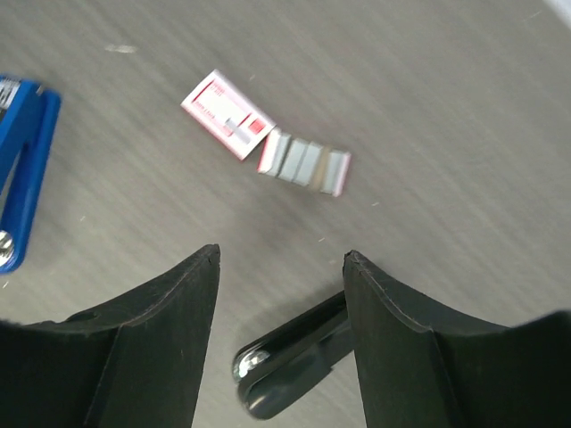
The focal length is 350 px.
- camera to the red-and-white box at <217, 104> distance pls
Use cm. Round it.
= 29
- What width must the gripper clear to close on the red-and-white box at <217, 104> in cm? Round it.
= 4
- How long is the red-and-white box at <217, 104> physically in cm? Round it.
= 7
